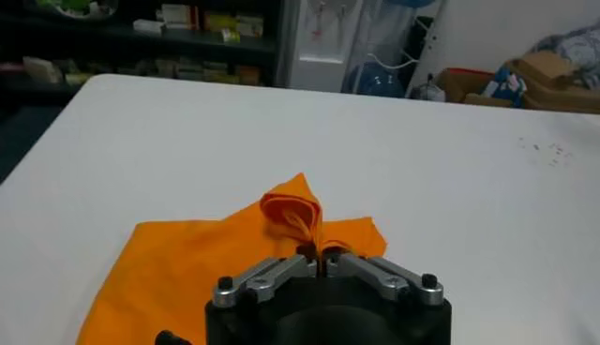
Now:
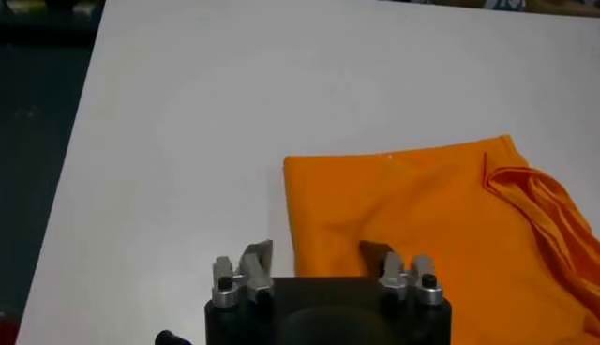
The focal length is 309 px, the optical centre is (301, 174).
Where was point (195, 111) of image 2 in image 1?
[102, 180]
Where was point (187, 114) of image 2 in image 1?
[93, 183]
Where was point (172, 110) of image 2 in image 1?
[84, 178]
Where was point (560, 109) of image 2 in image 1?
[455, 195]
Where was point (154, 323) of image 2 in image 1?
out of view
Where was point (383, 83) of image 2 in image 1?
[281, 165]
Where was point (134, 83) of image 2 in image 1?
[65, 156]
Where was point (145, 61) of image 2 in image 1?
[83, 139]
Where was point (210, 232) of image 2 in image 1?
[61, 278]
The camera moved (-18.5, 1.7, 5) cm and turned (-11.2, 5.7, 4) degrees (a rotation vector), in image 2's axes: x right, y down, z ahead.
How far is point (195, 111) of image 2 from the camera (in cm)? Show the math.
In image 1: (102, 180)
Lens distortion: small
Without the rotation = (102, 180) rotated by (11.2, -5.7, -4) degrees = (51, 134)
Parallax in x = 51 - 195 = -144 px
Pixels from centre = 51 - 301 = -250 px
Depth = (focal length * move right - pixels from centre * move ahead) / parallax = (309 * (-18.5) - (-250) * 5) / (-144) = (-5716.5 - (-1250)) / (-144) = -4466.5 / (-144) = 31.0 cm
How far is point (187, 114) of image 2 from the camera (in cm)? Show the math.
In image 1: (93, 183)
Lens distortion: small
Without the rotation = (93, 183) rotated by (11.2, -5.7, -4) degrees = (42, 137)
Parallax in x = 42 - 187 = -145 px
Pixels from centre = 42 - 301 = -259 px
Depth = (focal length * move right - pixels from centre * move ahead) / parallax = (309 * (-18.5) - (-259) * 5) / (-145) = (-5716.5 - (-1295)) / (-145) = -4421.5 / (-145) = 30.5 cm
